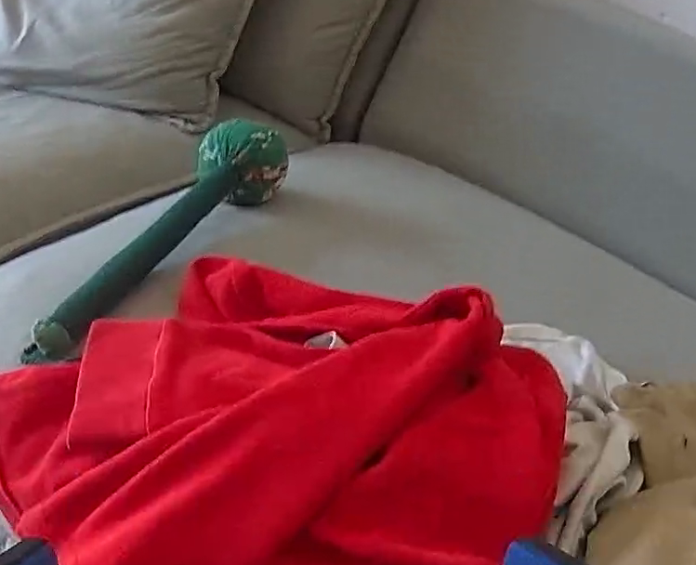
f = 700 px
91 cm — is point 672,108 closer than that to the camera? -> Yep
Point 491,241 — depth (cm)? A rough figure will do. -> 68
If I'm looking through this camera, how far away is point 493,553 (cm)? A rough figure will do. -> 28
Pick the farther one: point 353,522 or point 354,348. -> point 354,348
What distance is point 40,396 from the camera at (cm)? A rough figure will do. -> 35
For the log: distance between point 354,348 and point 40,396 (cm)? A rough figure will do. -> 18
